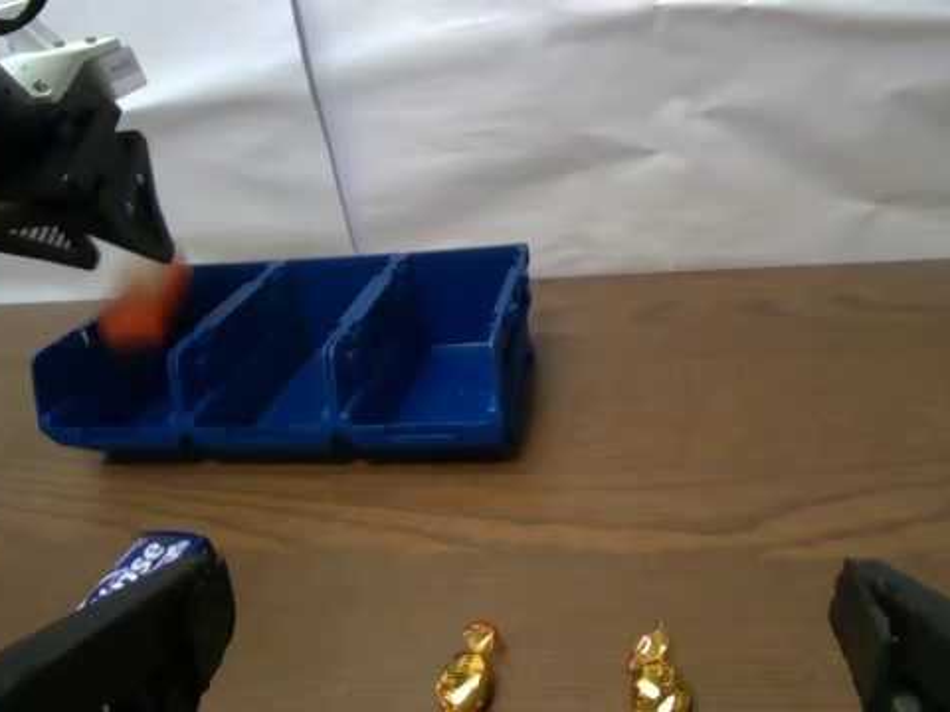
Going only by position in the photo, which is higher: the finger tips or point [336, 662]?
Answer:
the finger tips
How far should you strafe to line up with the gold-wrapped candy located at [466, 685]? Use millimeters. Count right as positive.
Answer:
-31
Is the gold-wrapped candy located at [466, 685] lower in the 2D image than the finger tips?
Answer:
yes
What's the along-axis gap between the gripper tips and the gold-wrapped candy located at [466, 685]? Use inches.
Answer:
3.6
